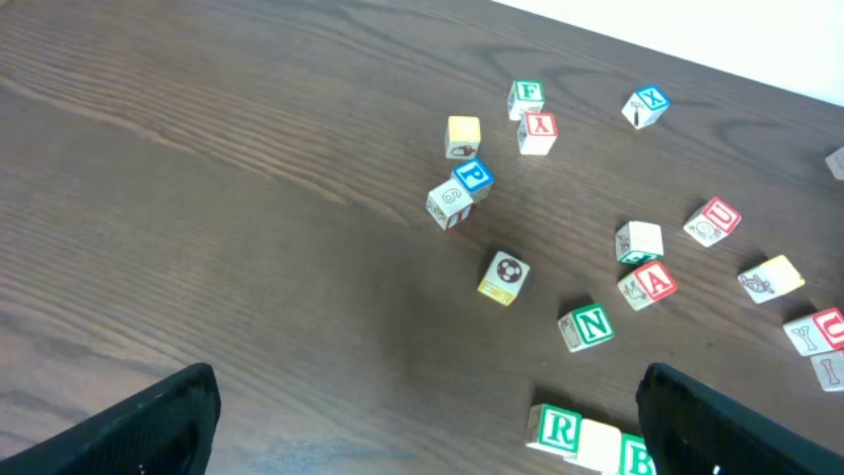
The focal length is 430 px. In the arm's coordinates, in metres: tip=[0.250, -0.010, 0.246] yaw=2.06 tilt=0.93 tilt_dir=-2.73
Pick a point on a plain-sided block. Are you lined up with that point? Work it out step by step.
Plain-sided block: pixel (772, 279)
Spot straight below the gripper: (384, 434)
Gap right in the image ≈ 0.336 m
Gap up in the image ≈ 0.128 m
Image right, in the arm's axes = (cos(yaw), sin(yaw)) = (cos(2.06), sin(2.06)) = (-0.470, 0.883)
Image up, in the arm's axes = (-sin(yaw), cos(yaw)) = (-0.883, -0.470)
Move = gap right × image right + gap up × image up = 0.336 × (-0.470, 0.883) + 0.128 × (-0.883, -0.470) = (-0.271, 0.237) m
New position = tip + move = (0.250, -0.010) + (-0.271, 0.237) = (-0.021, 0.227) m
Distance to move = √((-0.271)² + 0.237²) = 0.360 m
Lined up (within 0.02 m)? 0.360 ≥ 0.02, so no
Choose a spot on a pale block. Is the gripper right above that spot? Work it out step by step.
Pale block: pixel (637, 236)
Spot straight below the gripper: (384, 434)
Gap right in the image ≈ 0.217 m
Gap up in the image ≈ 0.162 m
Image right, in the arm's axes = (cos(yaw), sin(yaw)) = (cos(2.06), sin(2.06)) = (-0.470, 0.883)
Image up, in the arm's axes = (-sin(yaw), cos(yaw)) = (-0.883, -0.470)
Move = gap right × image right + gap up × image up = 0.217 × (-0.470, 0.883) + 0.162 × (-0.883, -0.470) = (-0.245, 0.115) m
New position = tip + move = (0.250, -0.010) + (-0.245, 0.115) = (0.005, 0.105) m
Distance to move = √((-0.245)² + 0.115²) = 0.271 m
Lined up (within 0.02 m)? 0.271 ≥ 0.02, so no
